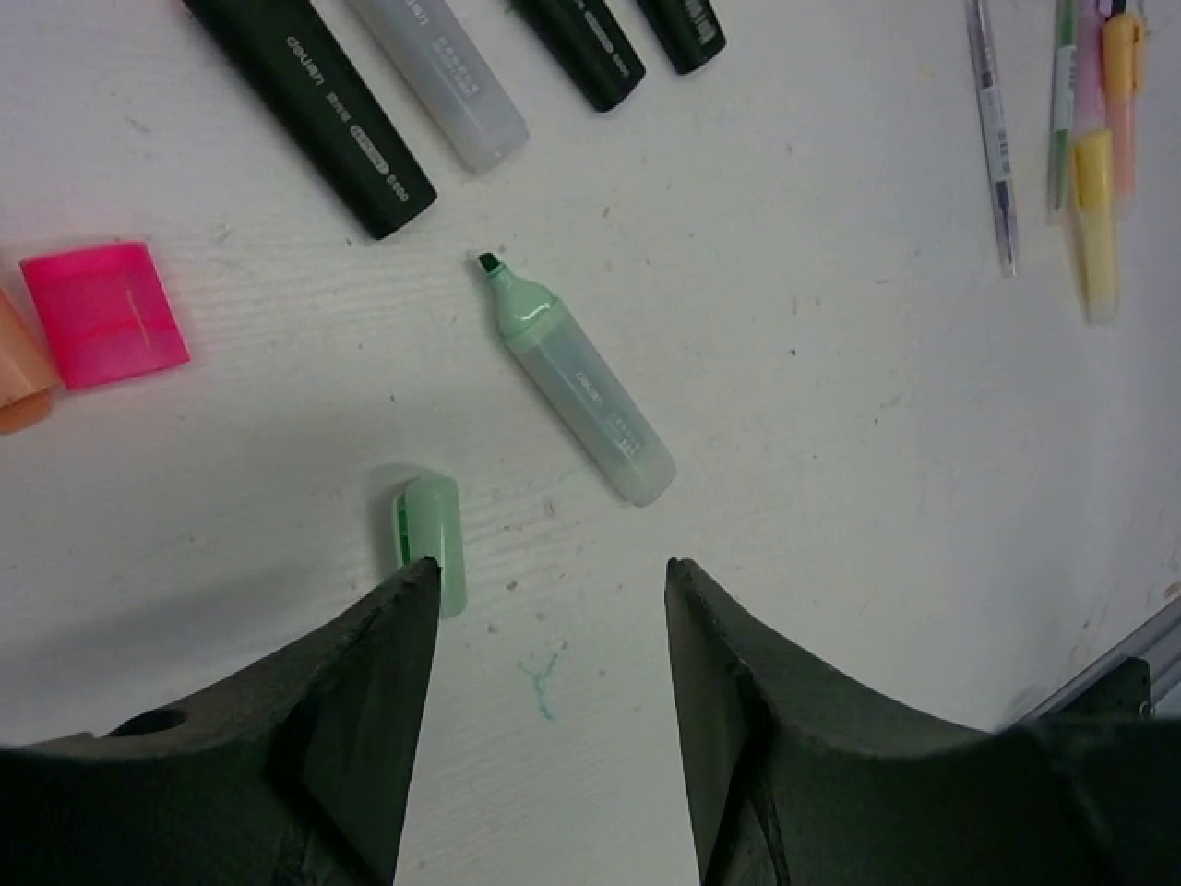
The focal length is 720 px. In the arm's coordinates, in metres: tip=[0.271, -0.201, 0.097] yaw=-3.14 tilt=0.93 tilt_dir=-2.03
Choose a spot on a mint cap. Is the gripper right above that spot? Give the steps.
Mint cap: pixel (429, 539)
Going straight down, the gripper lands at: (444, 524)
Offset right in the image ~ -0.004 m
Offset up in the image ~ -0.004 m
Image right, in the arm's axes = (cos(yaw), sin(yaw)) = (cos(-3.14), sin(-3.14)) = (-1.000, -0.002)
Image up, in the arm's axes = (-sin(yaw), cos(yaw)) = (0.002, -1.000)
Move = offset right * image right + offset up * image up = -0.004 * (-1.000, -0.002) + (-0.004) * (0.002, -1.000) = (0.004, 0.004) m
Target = tip + move = (0.271, -0.201) + (0.004, 0.004) = (0.275, -0.197) m
Distance to move = sqrt(0.004**2 + 0.004**2) = 0.006 m
Lined up (within 0.02 m)? 0.006 < 0.02, so yes
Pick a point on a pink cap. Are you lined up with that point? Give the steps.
Pink cap: pixel (104, 314)
Going straight down, the gripper lands at: (444, 524)
Offset right in the image ~ -0.081 m
Offset up in the image ~ 0.053 m
Image right, in the arm's axes = (cos(yaw), sin(yaw)) = (cos(-3.14), sin(-3.14)) = (-1.000, -0.002)
Image up, in the arm's axes = (-sin(yaw), cos(yaw)) = (0.002, -1.000)
Move = offset right * image right + offset up * image up = -0.081 * (-1.000, -0.002) + 0.053 * (0.002, -1.000) = (0.081, -0.053) m
Target = tip + move = (0.271, -0.201) + (0.081, -0.053) = (0.352, -0.254) m
Distance to move = sqrt(0.081**2 + (-0.053)**2) = 0.097 m
Lined up (within 0.02 m)? 0.097 >= 0.02, so no
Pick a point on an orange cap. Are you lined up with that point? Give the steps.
Orange cap: pixel (15, 388)
Going straight down, the gripper lands at: (444, 524)
Offset right in the image ~ -0.097 m
Offset up in the image ~ 0.036 m
Image right, in the arm's axes = (cos(yaw), sin(yaw)) = (cos(-3.14), sin(-3.14)) = (-1.000, -0.002)
Image up, in the arm's axes = (-sin(yaw), cos(yaw)) = (0.002, -1.000)
Move = offset right * image right + offset up * image up = -0.097 * (-1.000, -0.002) + 0.036 * (0.002, -1.000) = (0.097, -0.036) m
Target = tip + move = (0.271, -0.201) + (0.097, -0.036) = (0.368, -0.237) m
Distance to move = sqrt(0.097**2 + (-0.036)**2) = 0.103 m
Lined up (within 0.02 m)? 0.103 >= 0.02, so no
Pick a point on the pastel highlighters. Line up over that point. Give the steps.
Pastel highlighters: pixel (1093, 185)
Going straight down, the gripper lands at: (444, 524)
Offset right in the image ~ 0.399 m
Offset up in the image ~ 0.171 m
Image right, in the arm's axes = (cos(yaw), sin(yaw)) = (cos(-3.14), sin(-3.14)) = (-1.000, -0.002)
Image up, in the arm's axes = (-sin(yaw), cos(yaw)) = (0.002, -1.000)
Move = offset right * image right + offset up * image up = 0.399 * (-1.000, -0.002) + 0.171 * (0.002, -1.000) = (-0.399, -0.172) m
Target = tip + move = (0.271, -0.201) + (-0.399, -0.172) = (-0.128, -0.373) m
Distance to move = sqrt((-0.399)**2 + (-0.172)**2) = 0.434 m
Lined up to begin with (within 0.02 m)? 0.434 >= 0.02, so no
